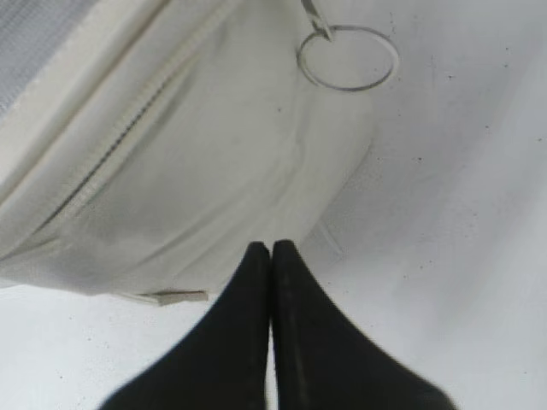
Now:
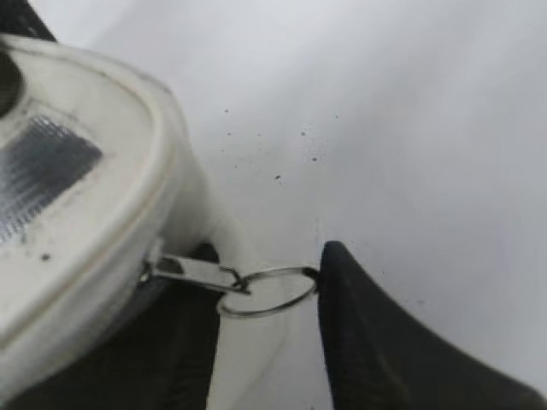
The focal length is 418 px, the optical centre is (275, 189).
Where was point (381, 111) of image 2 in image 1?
out of view
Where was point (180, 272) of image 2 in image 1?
on the gripper
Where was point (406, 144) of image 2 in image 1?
out of view
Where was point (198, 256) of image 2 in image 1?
on the gripper
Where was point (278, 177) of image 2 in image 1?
out of view
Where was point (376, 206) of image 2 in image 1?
out of view
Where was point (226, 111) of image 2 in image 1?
out of view
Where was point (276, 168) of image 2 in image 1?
out of view
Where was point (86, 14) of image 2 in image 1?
out of view
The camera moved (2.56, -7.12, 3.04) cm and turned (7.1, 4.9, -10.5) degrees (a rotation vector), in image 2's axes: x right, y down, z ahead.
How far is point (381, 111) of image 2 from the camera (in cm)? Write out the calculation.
Match in image 1: out of view, so can't triangulate
Estimated depth ~ 18.6 cm
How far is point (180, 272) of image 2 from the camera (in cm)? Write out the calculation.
Match in image 1: it moves with the camera, so can't triangulate
Estimated depth ~ 9.8 cm
